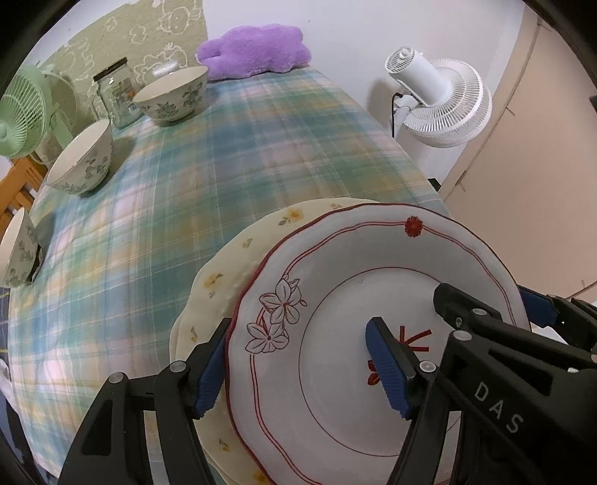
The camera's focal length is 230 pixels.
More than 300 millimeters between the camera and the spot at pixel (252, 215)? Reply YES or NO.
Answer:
NO
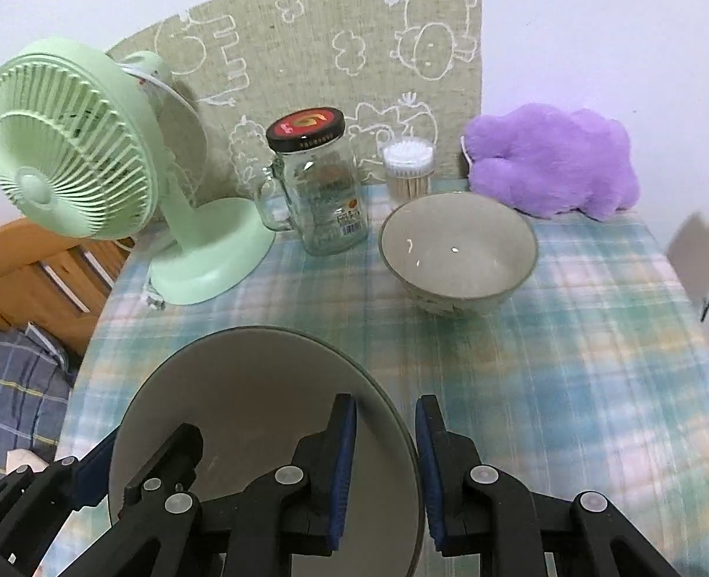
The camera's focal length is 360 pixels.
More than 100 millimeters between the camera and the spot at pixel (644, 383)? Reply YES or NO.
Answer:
YES
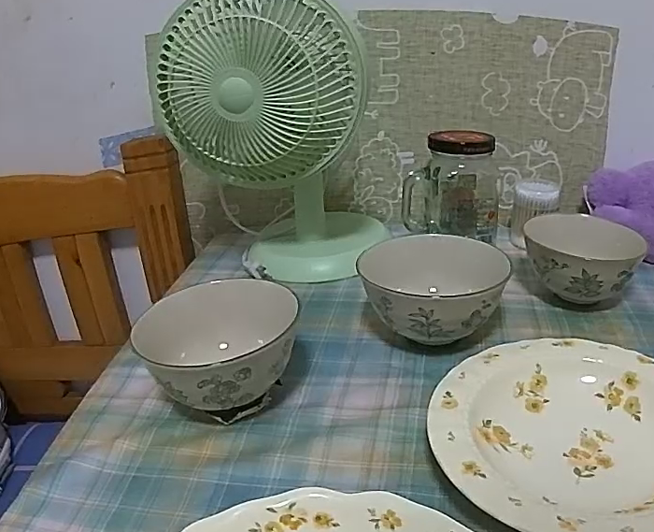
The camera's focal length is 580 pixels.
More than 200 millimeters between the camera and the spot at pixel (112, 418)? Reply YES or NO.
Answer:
YES
